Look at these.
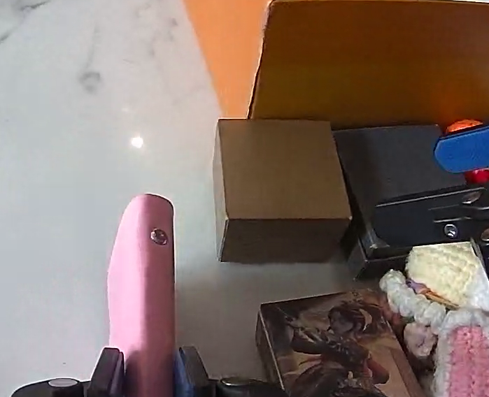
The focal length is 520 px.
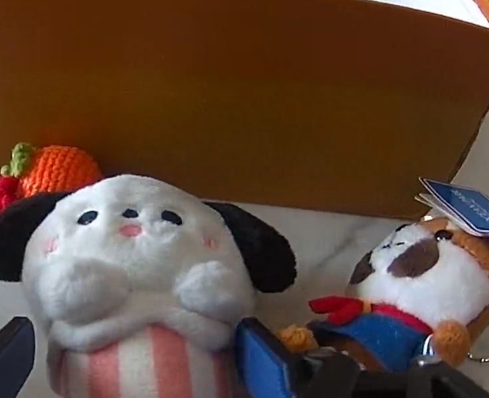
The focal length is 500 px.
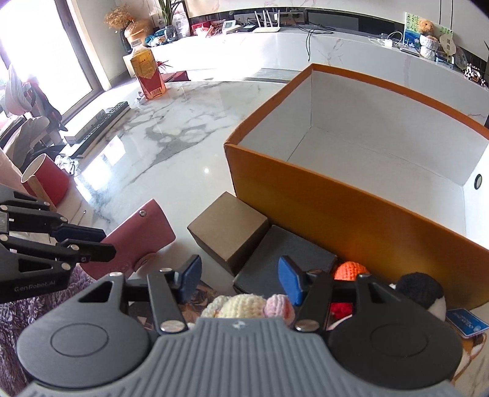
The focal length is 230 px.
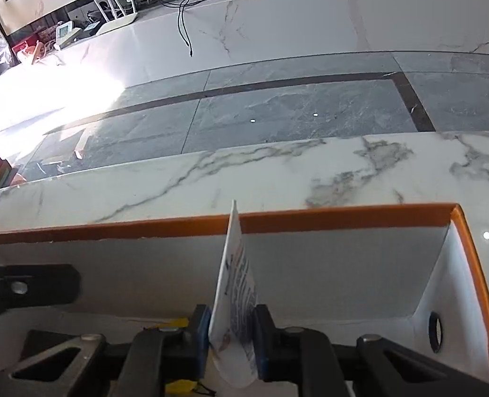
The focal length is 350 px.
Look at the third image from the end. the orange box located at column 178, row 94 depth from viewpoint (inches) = 7.7
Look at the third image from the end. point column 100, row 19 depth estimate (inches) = 6.6
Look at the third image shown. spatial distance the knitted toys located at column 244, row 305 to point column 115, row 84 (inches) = 111.4
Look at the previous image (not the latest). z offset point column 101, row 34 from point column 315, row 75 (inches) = 52.5
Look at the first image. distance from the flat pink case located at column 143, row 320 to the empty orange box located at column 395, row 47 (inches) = 6.9
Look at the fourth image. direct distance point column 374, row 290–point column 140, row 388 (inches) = 6.2
